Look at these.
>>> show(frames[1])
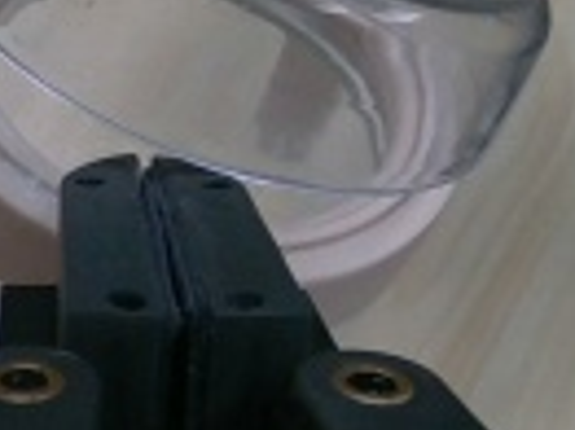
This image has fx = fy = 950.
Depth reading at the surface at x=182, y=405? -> 3.3 in.
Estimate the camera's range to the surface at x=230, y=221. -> 3.8 in.
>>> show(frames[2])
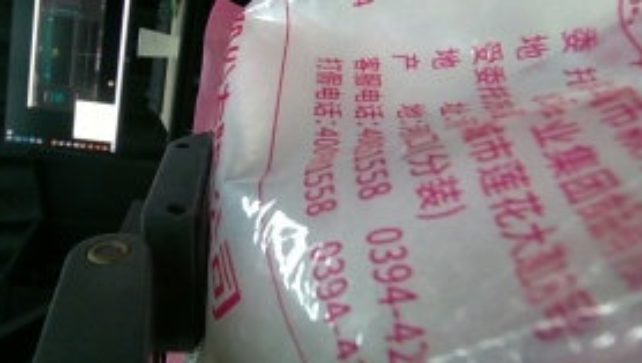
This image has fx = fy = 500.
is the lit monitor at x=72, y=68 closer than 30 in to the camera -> No.
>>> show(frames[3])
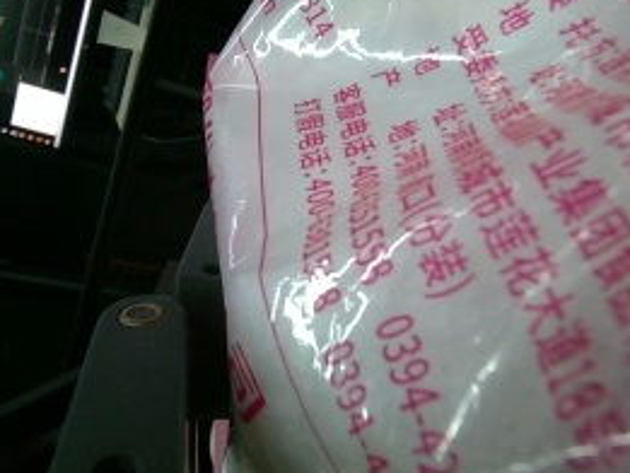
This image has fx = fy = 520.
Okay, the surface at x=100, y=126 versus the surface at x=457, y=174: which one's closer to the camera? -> The surface at x=457, y=174.
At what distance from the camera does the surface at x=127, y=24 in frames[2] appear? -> 64.6 in.
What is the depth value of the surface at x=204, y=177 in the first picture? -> 4.3 in.
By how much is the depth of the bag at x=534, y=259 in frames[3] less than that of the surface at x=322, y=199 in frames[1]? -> 2.4 in.
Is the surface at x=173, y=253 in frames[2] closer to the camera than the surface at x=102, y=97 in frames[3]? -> Yes.
